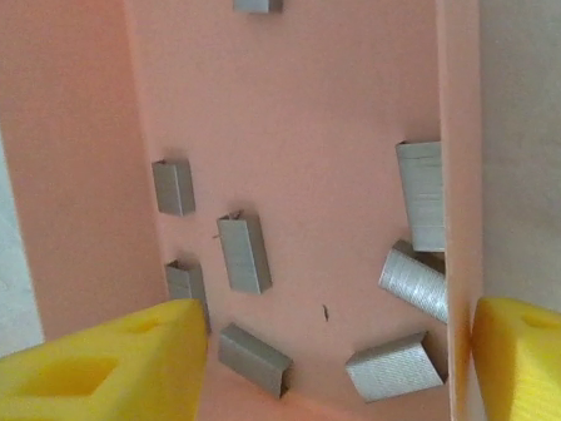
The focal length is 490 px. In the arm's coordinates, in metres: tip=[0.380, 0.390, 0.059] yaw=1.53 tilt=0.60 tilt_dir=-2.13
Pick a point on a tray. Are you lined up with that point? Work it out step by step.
Tray: at (48, 25)
Spot straight below the gripper: (411, 256)
Offset right in the image: about -0.108 m
Offset up in the image: about 0.060 m
Image right, in the arm's axes = (cos(yaw), sin(yaw)) = (cos(1.53), sin(1.53)) = (0.041, 0.999)
Image up, in the arm's axes = (-sin(yaw), cos(yaw)) = (-0.999, 0.041)
Move = offset right * image right + offset up * image up = -0.108 * (0.041, 0.999) + 0.060 * (-0.999, 0.041) = (-0.064, -0.105) m
New position = tip + move = (0.380, 0.390) + (-0.064, -0.105) = (0.316, 0.285) m
Length of the move = sqrt((-0.064)^2 + (-0.105)^2) = 0.123 m
Lined up (within 0.02 m)? 0.123 >= 0.02, so no
